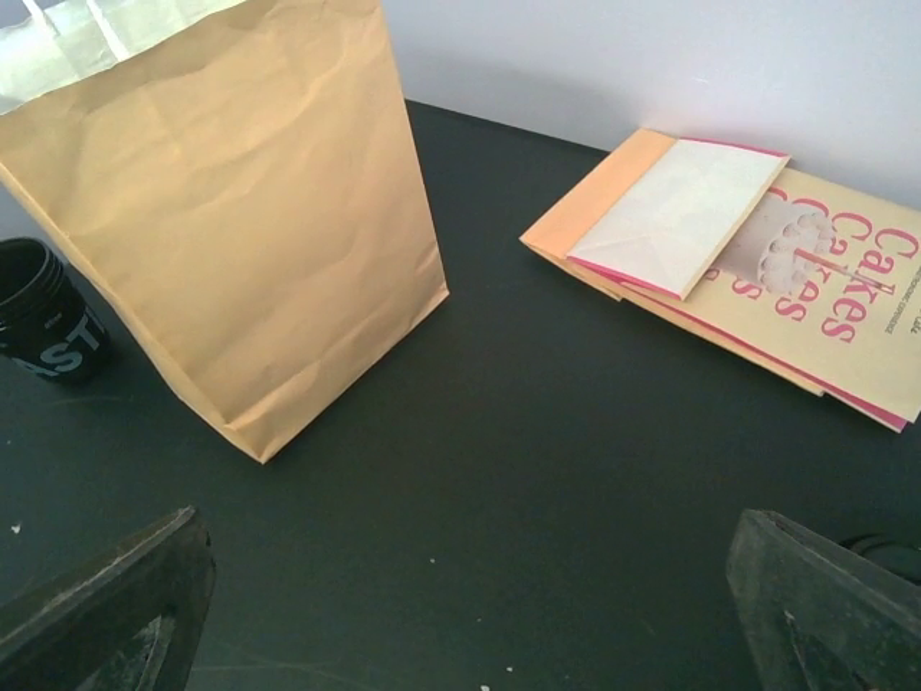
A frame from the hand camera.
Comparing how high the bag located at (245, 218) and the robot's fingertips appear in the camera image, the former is higher.
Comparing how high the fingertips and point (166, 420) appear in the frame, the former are lower.
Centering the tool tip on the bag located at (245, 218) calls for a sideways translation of 5in to the left.
